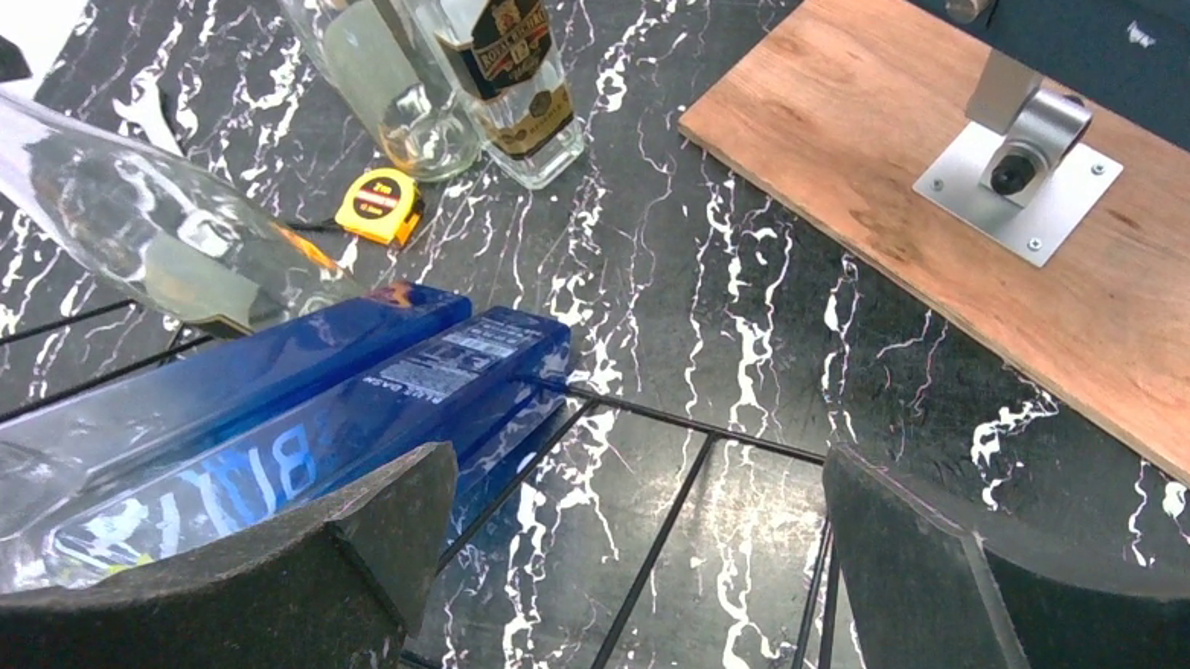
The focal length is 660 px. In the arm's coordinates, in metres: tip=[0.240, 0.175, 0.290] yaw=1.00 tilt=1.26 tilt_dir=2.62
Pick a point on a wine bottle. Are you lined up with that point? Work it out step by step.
Wine bottle: at (154, 224)
Going straight down, the gripper lands at: (711, 570)
Offset right in the picture ≈ -0.262 m
Offset up in the picture ≈ 0.157 m
Picture right, in the arm's axes = (cos(yaw), sin(yaw)) = (cos(1.00), sin(1.00)) = (0.540, 0.841)
Picture up, in the arm's axes = (-sin(yaw), cos(yaw)) = (-0.841, 0.540)
Move = offset right · picture right + offset up · picture up = -0.262 · (0.540, 0.841) + 0.157 · (-0.841, 0.540) = (-0.274, -0.136) m
Goal = tip + move = (0.240, 0.175) + (-0.274, -0.136) = (-0.034, 0.039) m
Distance to move = √((-0.274)² + (-0.136)²) = 0.306 m
Lined up (within 0.02 m)? 0.306 ≥ 0.02, so no
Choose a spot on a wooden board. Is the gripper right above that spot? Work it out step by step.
Wooden board: at (1146, 326)
Going straight down, the gripper lands at: (711, 570)
Offset right in the picture ≈ 0.278 m
Offset up in the picture ≈ 0.136 m
Picture right, in the arm's axes = (cos(yaw), sin(yaw)) = (cos(1.00), sin(1.00)) = (0.540, 0.841)
Picture up, in the arm's axes = (-sin(yaw), cos(yaw)) = (-0.841, 0.540)
Move = offset right · picture right + offset up · picture up = 0.278 · (0.540, 0.841) + 0.136 · (-0.841, 0.540) = (0.036, 0.307) m
Goal = tip + move = (0.240, 0.175) + (0.036, 0.307) = (0.276, 0.482) m
Distance to move = √(0.036² + 0.307²) = 0.309 m
Lined up (within 0.02 m)? 0.309 ≥ 0.02, so no
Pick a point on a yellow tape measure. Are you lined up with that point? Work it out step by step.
Yellow tape measure: at (378, 214)
Going straight down, the gripper lands at: (711, 570)
Offset right in the picture ≈ -0.238 m
Offset up in the picture ≈ 0.264 m
Picture right, in the arm's axes = (cos(yaw), sin(yaw)) = (cos(1.00), sin(1.00)) = (0.540, 0.841)
Picture up, in the arm's axes = (-sin(yaw), cos(yaw)) = (-0.841, 0.540)
Move = offset right · picture right + offset up · picture up = -0.238 · (0.540, 0.841) + 0.264 · (-0.841, 0.540) = (-0.351, -0.058) m
Goal = tip + move = (0.240, 0.175) + (-0.351, -0.058) = (-0.111, 0.117) m
Distance to move = √((-0.351)² + (-0.058)²) = 0.356 m
Lined up (within 0.02 m)? 0.356 ≥ 0.02, so no
